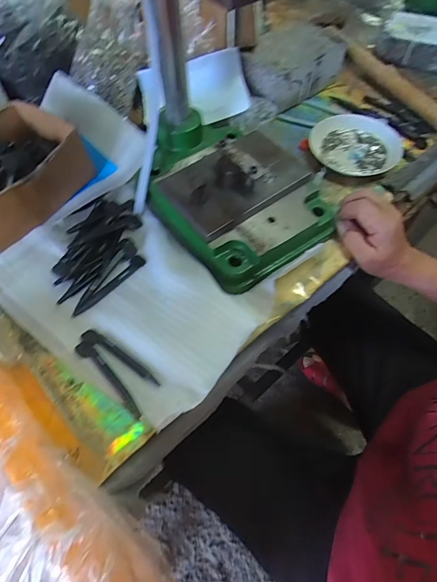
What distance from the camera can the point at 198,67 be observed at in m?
0.482

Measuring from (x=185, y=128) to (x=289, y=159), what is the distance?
0.130 metres

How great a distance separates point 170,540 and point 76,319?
23.10 inches

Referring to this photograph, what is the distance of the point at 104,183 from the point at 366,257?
330 millimetres

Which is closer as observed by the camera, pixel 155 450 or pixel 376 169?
pixel 155 450

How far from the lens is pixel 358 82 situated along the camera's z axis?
556 mm

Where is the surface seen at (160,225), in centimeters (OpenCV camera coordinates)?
(-6.9, -7.8, 43.0)

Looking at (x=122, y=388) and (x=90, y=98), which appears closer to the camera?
(x=122, y=388)

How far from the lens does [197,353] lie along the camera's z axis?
328 millimetres

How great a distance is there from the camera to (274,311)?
0.366 m

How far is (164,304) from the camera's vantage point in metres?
0.364

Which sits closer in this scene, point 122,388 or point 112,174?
point 122,388

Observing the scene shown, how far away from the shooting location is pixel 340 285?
407mm

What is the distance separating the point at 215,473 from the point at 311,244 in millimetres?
293

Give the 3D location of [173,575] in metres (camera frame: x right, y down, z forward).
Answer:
(-0.086, 0.543, 0.688)

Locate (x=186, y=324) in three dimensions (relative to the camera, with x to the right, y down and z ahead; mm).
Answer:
(-31, 32, 340)

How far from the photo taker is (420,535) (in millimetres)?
241

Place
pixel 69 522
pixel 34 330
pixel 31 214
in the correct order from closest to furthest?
1. pixel 69 522
2. pixel 34 330
3. pixel 31 214

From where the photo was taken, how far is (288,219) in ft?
1.273

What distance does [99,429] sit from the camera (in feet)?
1.056

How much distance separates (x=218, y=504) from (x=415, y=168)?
472 mm

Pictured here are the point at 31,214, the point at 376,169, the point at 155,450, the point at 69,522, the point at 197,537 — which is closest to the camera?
the point at 69,522

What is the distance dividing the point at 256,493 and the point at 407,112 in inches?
21.19
